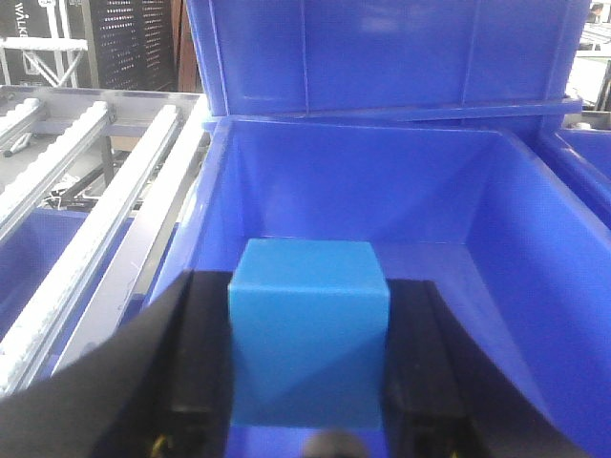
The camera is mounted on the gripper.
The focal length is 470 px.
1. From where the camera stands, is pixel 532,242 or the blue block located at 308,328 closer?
The blue block located at 308,328.
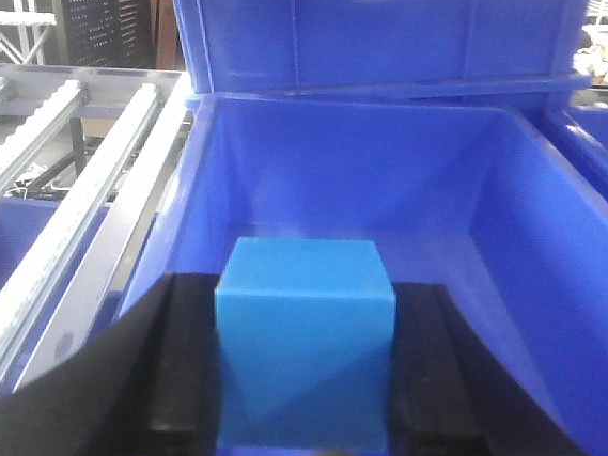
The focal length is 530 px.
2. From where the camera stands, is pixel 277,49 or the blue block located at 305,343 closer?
The blue block located at 305,343.
